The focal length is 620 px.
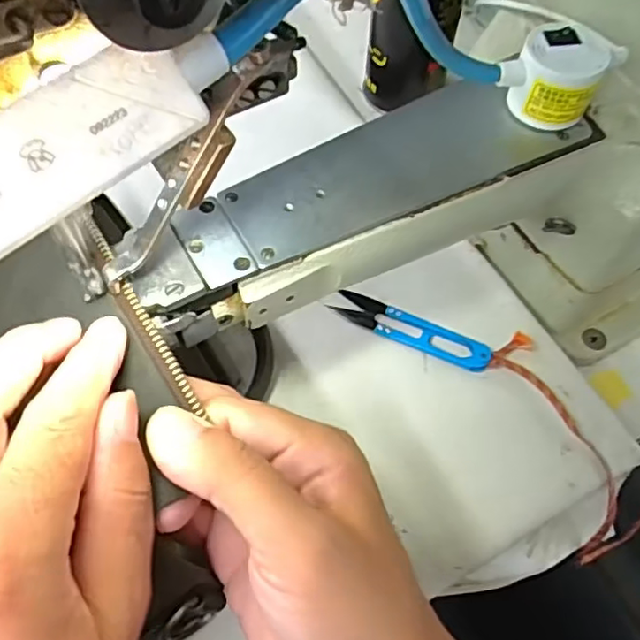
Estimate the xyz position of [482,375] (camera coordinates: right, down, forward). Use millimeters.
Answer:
(96, 33, 364)

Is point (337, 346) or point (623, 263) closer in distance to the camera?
point (623, 263)

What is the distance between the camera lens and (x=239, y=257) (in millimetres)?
245

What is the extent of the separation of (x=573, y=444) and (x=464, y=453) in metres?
0.06

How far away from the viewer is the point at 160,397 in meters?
0.22

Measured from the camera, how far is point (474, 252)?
411 mm

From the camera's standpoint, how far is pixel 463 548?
1.050ft

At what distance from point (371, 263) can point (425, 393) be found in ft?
0.39

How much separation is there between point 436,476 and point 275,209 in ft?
0.57

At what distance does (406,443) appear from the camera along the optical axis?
0.35 meters

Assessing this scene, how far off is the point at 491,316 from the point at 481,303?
11 millimetres

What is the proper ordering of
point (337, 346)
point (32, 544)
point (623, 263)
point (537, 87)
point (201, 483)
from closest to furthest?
point (32, 544)
point (201, 483)
point (537, 87)
point (623, 263)
point (337, 346)

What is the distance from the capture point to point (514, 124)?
0.28m

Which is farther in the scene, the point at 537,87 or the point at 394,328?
the point at 394,328

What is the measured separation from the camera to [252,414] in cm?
22.2

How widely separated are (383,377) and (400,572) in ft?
0.57

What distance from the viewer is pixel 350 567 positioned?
0.19 metres

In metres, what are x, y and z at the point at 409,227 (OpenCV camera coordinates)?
(0.038, -0.040, 0.265)

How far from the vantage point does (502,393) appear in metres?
0.36

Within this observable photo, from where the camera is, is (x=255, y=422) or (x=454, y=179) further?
(x=454, y=179)

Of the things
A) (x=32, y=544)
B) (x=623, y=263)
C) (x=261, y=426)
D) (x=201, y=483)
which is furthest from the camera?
(x=623, y=263)

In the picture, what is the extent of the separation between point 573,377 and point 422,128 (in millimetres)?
180

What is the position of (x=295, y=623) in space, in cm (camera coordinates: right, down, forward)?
(-0.7, 9.2, 18.7)
